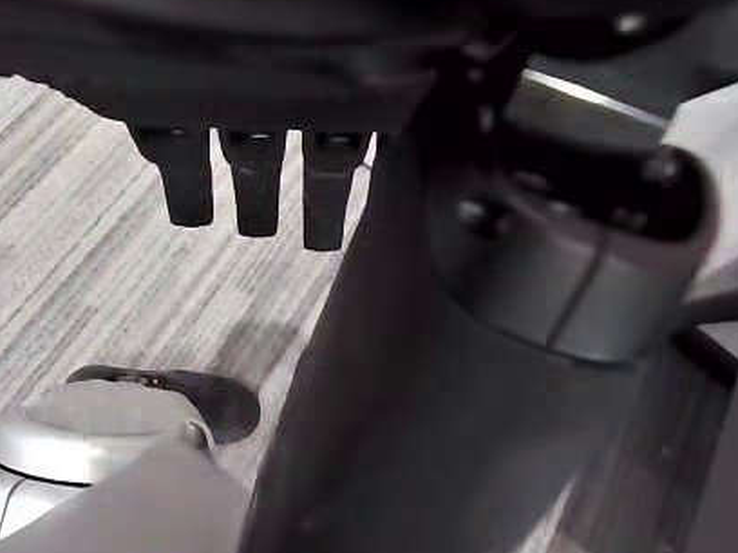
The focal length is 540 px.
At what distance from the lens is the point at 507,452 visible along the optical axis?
0.067m

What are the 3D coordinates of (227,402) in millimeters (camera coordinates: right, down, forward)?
(-154, 135, 578)

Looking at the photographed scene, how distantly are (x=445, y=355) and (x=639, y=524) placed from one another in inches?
31.62

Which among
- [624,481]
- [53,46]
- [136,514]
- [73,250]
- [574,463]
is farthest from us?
[624,481]

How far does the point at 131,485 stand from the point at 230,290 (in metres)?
0.431

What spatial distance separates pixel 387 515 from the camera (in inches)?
3.12

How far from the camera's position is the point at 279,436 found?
96 mm

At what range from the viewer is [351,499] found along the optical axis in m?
0.080

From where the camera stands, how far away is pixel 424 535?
0.260ft

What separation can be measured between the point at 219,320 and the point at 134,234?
13.4 centimetres

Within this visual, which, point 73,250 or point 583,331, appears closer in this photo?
point 583,331

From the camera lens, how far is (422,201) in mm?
60

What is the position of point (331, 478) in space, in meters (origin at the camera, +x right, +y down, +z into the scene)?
(-0.006, 0.030, 0.080)

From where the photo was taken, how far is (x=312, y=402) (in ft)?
0.266

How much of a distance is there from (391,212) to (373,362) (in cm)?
1.9

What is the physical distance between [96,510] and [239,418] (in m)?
0.432

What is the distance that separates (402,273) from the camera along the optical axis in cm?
6.3

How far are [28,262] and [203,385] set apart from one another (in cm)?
22.3

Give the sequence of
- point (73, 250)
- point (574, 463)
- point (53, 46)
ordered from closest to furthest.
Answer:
1. point (53, 46)
2. point (574, 463)
3. point (73, 250)

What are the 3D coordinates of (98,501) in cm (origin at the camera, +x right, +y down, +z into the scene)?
(-8.5, 7.1, 16.6)

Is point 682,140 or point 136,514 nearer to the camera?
point 136,514

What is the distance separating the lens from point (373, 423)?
0.235 ft

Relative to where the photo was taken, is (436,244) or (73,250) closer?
(436,244)
